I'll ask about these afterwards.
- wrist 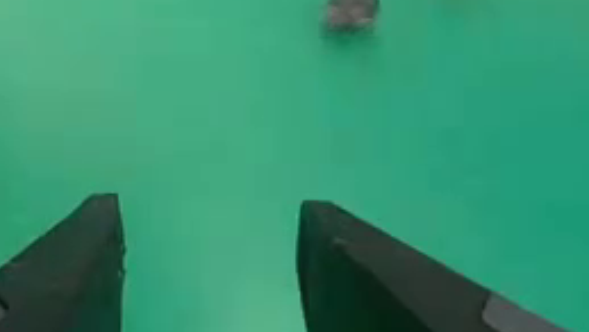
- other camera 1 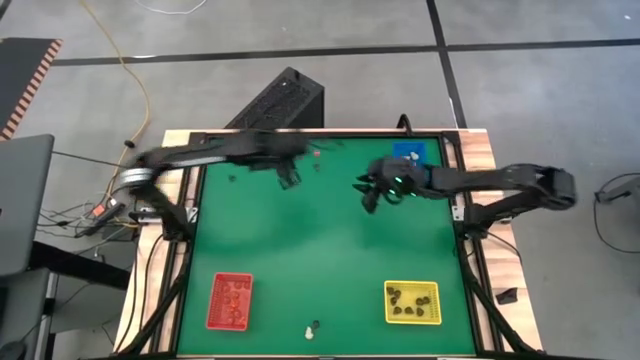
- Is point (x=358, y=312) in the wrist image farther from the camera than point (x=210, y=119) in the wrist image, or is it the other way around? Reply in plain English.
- The more distant is point (x=210, y=119) in the wrist image.
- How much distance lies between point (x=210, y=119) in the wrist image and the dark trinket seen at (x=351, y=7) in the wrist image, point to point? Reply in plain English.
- approx 0.080 m
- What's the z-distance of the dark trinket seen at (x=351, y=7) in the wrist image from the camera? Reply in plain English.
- Depth: 0.328 m.
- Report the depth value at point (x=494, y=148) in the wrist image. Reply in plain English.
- The camera is 0.306 m from point (x=494, y=148) in the wrist image.
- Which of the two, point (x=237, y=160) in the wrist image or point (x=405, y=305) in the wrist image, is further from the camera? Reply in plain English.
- It would be point (x=237, y=160) in the wrist image.
